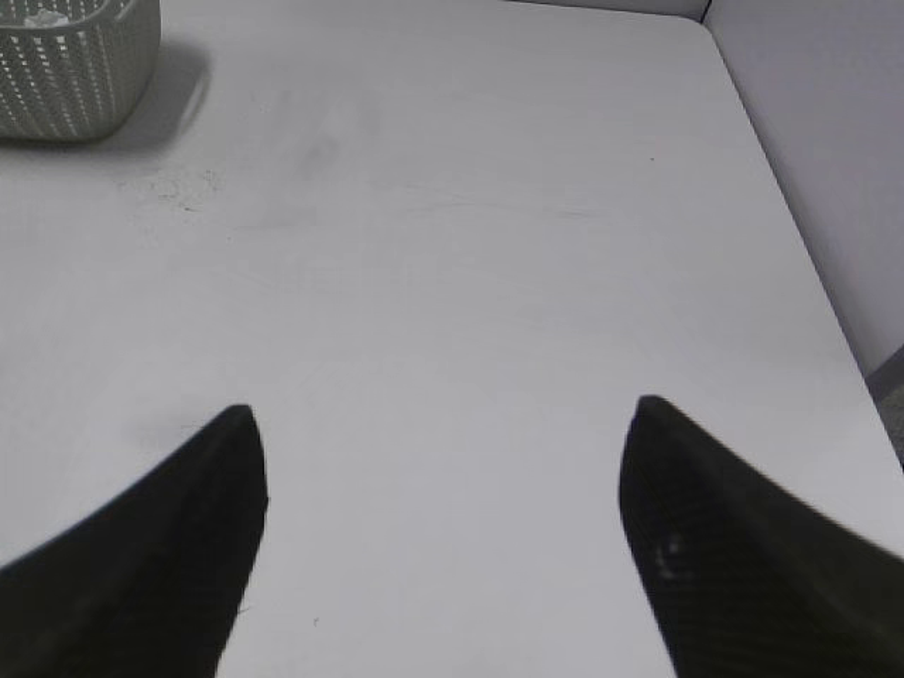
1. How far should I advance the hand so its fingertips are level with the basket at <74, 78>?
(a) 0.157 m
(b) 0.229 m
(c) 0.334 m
(c)
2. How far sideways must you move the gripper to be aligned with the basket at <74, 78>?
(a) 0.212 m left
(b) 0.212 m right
(a)
